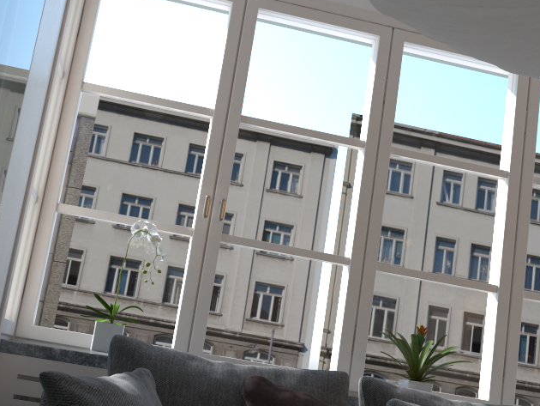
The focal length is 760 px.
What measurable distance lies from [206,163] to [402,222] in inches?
2042

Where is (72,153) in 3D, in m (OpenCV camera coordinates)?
(-15.72, -3.96, 59.71)

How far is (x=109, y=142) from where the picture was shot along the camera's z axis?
6082cm

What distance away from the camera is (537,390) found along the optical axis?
48.6m

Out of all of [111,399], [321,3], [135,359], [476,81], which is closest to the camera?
[111,399]

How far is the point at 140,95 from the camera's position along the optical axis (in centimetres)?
323

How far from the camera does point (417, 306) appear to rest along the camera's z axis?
172 feet

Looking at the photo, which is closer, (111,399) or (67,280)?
(111,399)

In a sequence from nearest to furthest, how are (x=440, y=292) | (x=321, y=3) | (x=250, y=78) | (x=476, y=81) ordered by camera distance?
(x=321, y=3) < (x=476, y=81) < (x=250, y=78) < (x=440, y=292)

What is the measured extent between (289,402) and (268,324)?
55177mm

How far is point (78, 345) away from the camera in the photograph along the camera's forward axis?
9.70 ft

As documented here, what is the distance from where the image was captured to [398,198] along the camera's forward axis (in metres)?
54.6

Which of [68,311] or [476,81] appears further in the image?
[68,311]

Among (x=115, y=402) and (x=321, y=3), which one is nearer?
(x=115, y=402)

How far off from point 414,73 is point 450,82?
53.1 inches

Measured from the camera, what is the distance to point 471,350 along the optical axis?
50.7 metres

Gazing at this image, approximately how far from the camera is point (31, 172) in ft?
8.42

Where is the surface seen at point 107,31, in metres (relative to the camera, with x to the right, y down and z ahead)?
(-6.49, -6.84, 30.22)

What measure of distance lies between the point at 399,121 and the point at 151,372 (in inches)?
1043

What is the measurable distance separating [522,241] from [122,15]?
28656 mm

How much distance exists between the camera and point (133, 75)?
30.3 meters

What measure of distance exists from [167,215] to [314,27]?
26079mm

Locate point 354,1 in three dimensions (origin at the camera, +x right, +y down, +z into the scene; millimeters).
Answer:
(384, -920, 3530)
